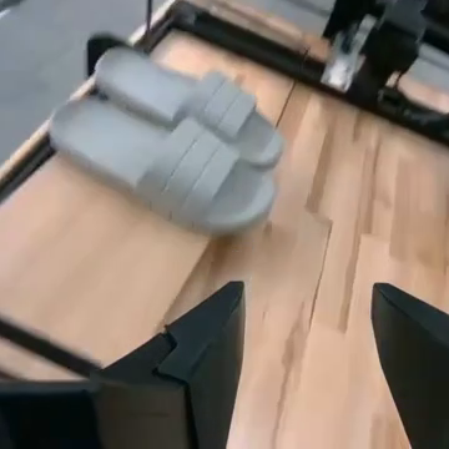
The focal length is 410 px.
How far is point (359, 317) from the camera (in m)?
0.497
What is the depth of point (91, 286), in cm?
37.9
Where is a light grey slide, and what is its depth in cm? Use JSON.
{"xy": [154, 91], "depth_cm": 50.1}
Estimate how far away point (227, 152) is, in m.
0.443
